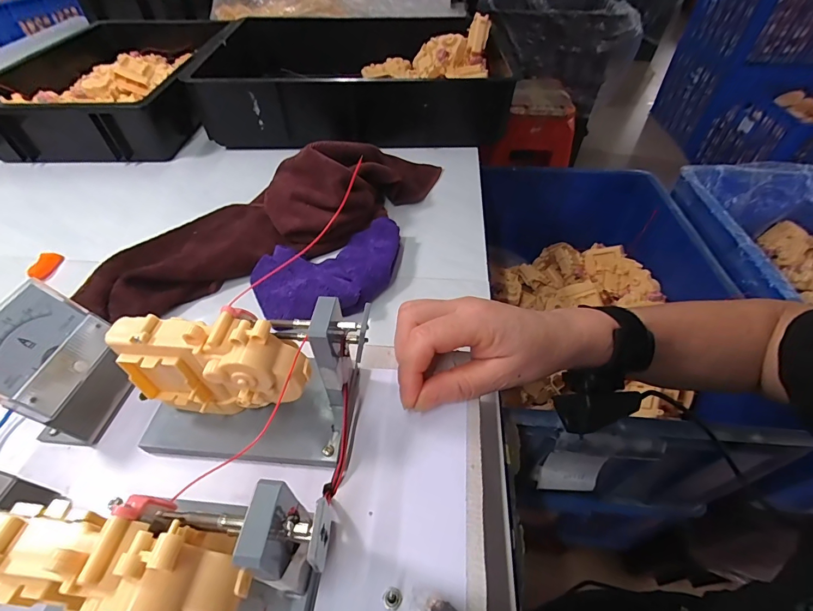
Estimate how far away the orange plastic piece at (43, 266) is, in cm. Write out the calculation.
Endpoints: (56, 253), (34, 278)
Actual span: about 3.9 cm
Span in the image = sqrt((56 - 34)^2 + (278 - 253)^2) = 33 px
Focal length: about 390 px
Depth = focal length * actual span / span in the image = 390 * 3.9 / 33 = 46.1 cm
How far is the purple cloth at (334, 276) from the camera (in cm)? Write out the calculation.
Endpoints: (254, 293), (399, 252)
Actual span: about 16.3 cm
Span in the image = sqrt((399 - 254)^2 + (293 - 252)^2) = 151 px
Depth = focal length * actual span / span in the image = 390 * 16.3 / 151 = 42.1 cm
